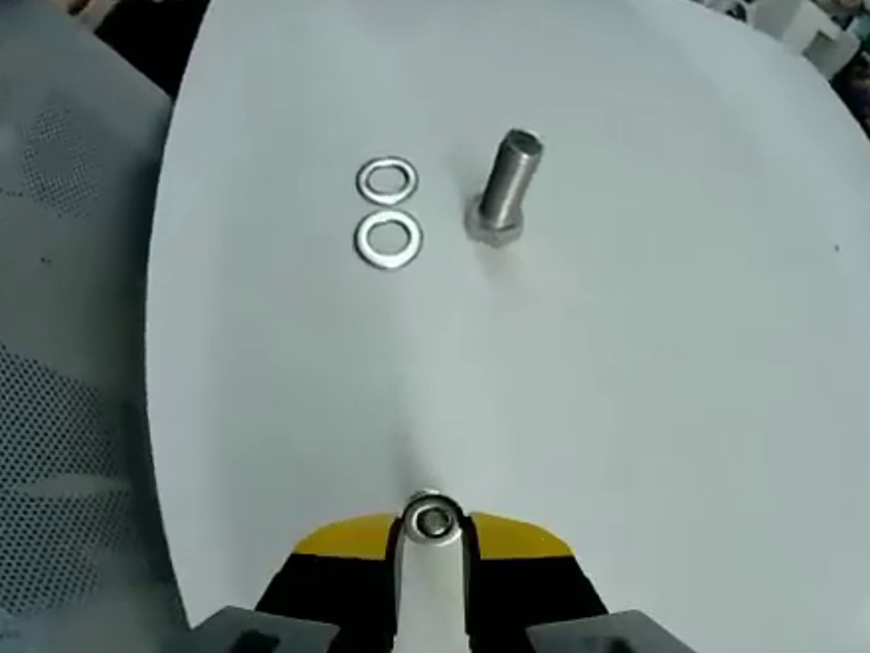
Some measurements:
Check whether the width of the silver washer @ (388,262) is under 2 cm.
no
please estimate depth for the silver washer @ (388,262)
21.4 cm
